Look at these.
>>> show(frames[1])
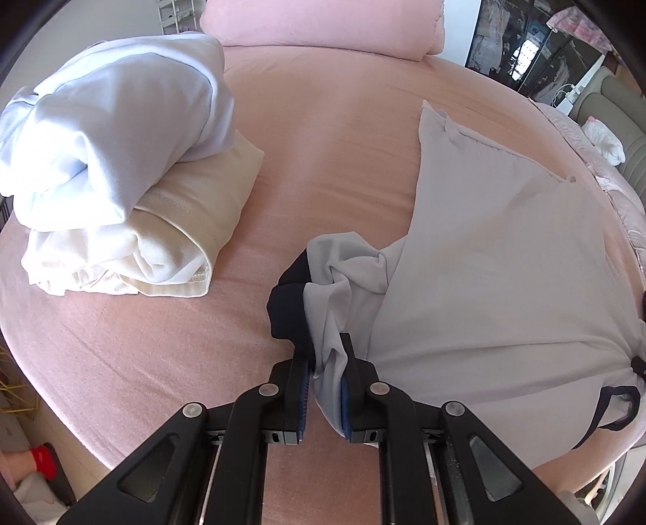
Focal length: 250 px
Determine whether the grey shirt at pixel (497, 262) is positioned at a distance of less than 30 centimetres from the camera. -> yep
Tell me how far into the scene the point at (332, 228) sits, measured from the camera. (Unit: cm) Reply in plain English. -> 16.7 centimetres, roughly.
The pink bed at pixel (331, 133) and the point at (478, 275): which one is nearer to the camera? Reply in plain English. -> The nearer one is the point at (478, 275).
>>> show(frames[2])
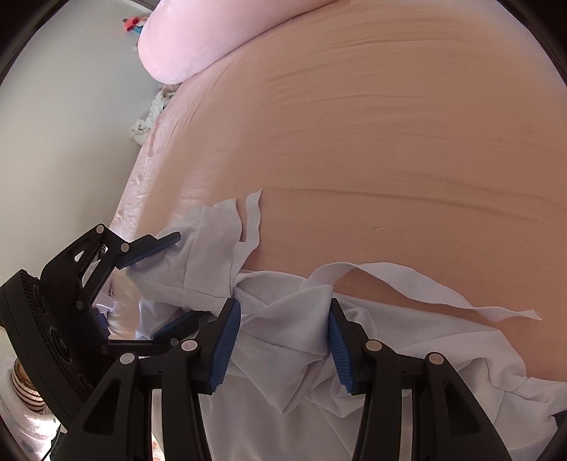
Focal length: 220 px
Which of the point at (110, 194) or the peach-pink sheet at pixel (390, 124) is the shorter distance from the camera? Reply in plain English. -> Should be the peach-pink sheet at pixel (390, 124).
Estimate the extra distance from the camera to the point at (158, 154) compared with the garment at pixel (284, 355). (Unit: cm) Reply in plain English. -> 38.0 centimetres farther.
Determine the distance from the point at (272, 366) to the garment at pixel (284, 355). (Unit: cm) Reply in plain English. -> Looks like 1.0 centimetres.
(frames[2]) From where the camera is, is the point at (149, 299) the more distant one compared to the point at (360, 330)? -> yep
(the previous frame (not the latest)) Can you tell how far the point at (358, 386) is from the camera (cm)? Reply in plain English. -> Approximately 7.5 centimetres.
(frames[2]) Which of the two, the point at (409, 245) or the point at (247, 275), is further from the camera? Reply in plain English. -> Looks like the point at (247, 275).
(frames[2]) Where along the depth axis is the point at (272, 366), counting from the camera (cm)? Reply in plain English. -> That's 11.1 centimetres.
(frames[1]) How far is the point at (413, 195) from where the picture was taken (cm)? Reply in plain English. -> Roughly 19.1 centimetres.
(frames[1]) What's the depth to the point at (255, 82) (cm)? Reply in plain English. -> Around 32.4 centimetres.
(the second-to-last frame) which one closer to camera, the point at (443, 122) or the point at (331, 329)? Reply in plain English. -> That would be the point at (331, 329).
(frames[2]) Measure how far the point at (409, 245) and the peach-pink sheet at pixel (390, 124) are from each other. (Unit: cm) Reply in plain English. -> It's about 9.6 centimetres.
